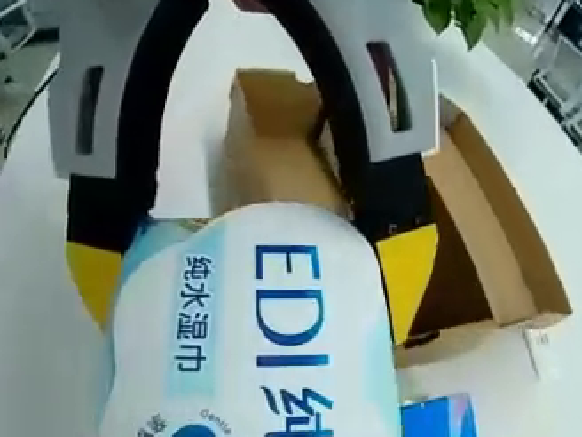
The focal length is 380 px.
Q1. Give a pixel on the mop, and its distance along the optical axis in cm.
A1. Can't see any mop.

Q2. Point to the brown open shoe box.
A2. column 487, row 246

